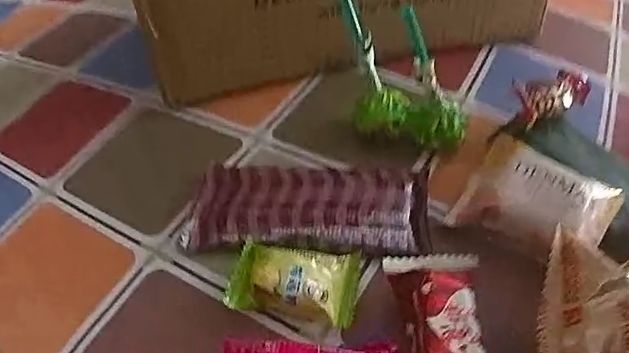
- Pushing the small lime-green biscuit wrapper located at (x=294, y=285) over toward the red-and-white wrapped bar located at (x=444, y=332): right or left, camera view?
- Right.
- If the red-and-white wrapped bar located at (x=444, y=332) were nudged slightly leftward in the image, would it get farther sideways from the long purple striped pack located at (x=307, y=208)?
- No.
